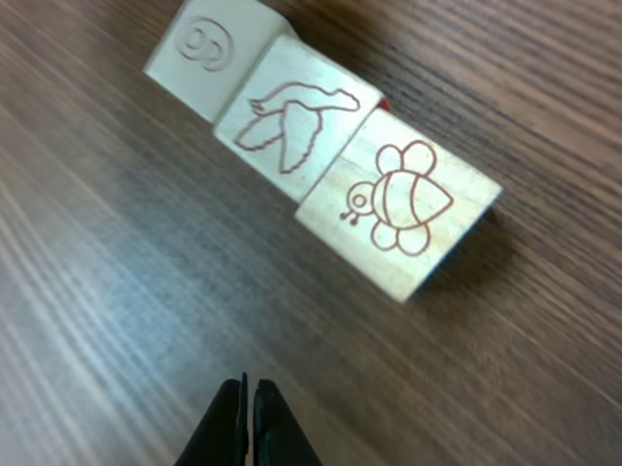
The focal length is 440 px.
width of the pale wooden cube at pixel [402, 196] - 3cm
